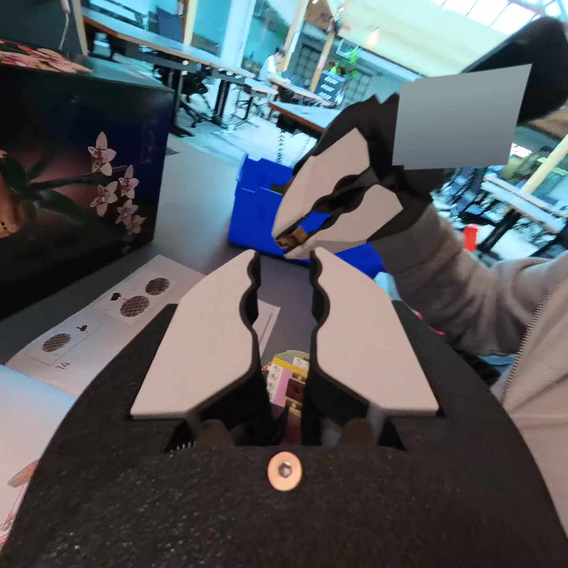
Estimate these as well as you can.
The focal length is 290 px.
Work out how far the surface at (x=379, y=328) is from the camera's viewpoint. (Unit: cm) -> roughly 8.4 cm
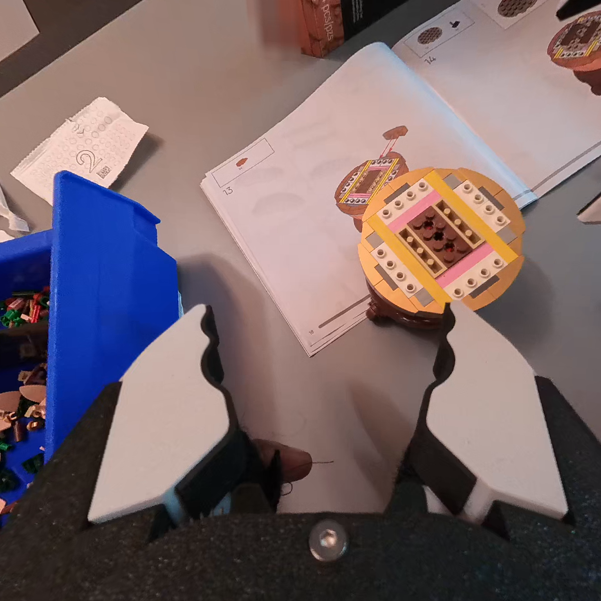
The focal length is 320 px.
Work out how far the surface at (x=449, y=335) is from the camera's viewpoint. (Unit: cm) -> roughly 9.6 cm
